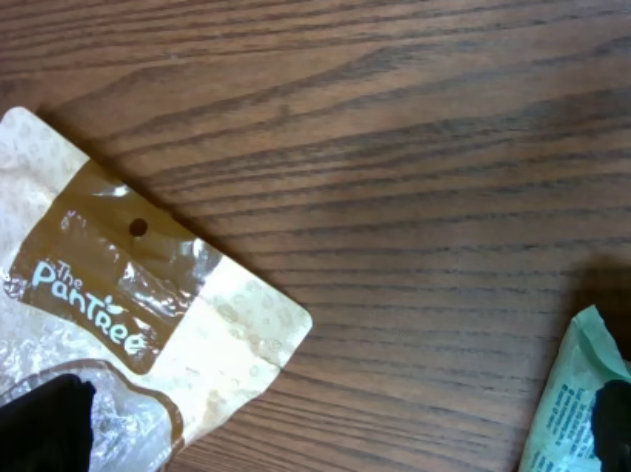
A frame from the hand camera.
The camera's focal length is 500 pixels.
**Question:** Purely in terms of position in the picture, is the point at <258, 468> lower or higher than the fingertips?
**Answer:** Lower

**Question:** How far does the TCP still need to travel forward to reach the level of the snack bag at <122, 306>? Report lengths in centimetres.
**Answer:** 10.3 cm

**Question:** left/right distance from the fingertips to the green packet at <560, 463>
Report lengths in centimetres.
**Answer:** Right: 6.1 cm

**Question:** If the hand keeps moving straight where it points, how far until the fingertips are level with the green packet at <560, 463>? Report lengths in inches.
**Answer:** 1.3 in

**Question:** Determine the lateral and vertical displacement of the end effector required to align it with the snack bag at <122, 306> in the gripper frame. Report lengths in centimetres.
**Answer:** Left: 9.9 cm, down: 4.9 cm

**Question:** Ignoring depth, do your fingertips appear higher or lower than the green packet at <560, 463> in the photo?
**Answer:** Higher

